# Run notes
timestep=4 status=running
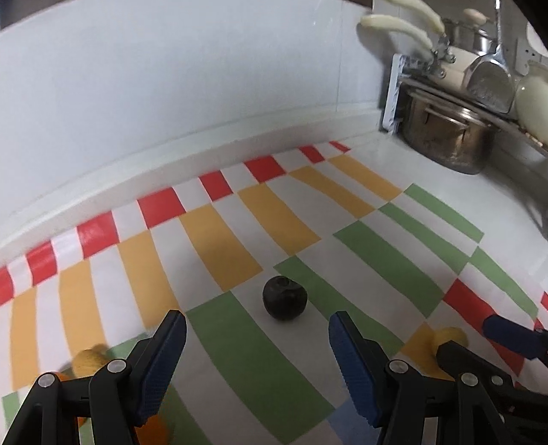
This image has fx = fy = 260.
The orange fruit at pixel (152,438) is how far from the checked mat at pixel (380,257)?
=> 21.9 cm
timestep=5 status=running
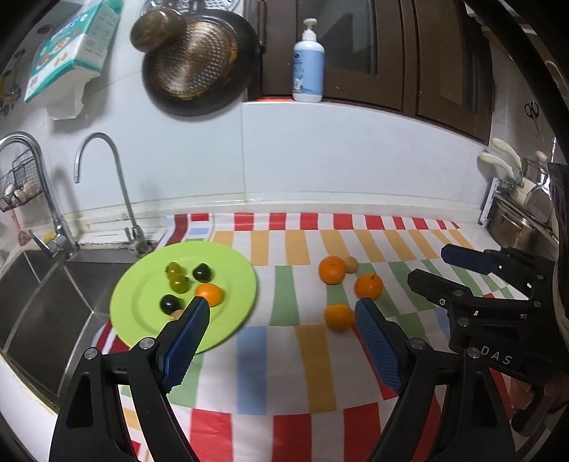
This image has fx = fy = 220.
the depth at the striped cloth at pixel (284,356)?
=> 21.5 cm
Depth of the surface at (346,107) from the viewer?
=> 34.9 cm
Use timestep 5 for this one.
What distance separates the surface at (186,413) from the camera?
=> 15.0 cm
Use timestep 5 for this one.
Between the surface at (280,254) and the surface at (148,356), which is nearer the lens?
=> The surface at (148,356)
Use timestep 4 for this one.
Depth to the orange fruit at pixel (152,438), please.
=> 8.6 cm
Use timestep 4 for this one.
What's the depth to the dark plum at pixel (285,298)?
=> 16.1 cm
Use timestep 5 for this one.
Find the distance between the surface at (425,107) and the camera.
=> 38.9 cm
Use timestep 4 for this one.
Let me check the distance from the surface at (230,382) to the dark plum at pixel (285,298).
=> 6.4 cm
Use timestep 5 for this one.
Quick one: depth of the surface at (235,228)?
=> 44.0 cm
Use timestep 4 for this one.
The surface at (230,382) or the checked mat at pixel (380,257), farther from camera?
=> The checked mat at pixel (380,257)
